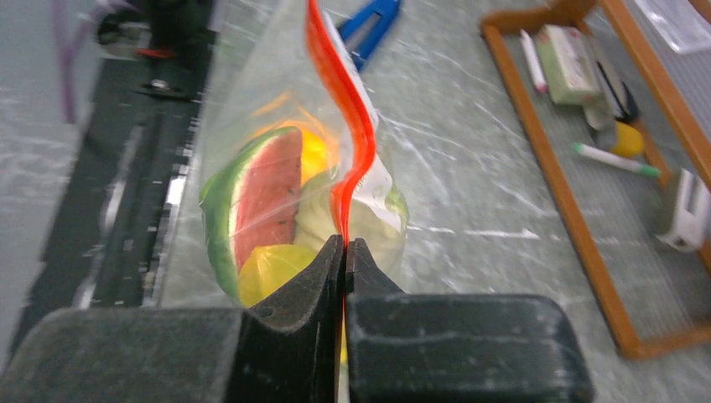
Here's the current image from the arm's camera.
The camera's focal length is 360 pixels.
[INFO] required lateral move for the red watermelon slice at (250, 192): left
[INFO] axial distance tip to the red watermelon slice at (250, 192): 0.060 m
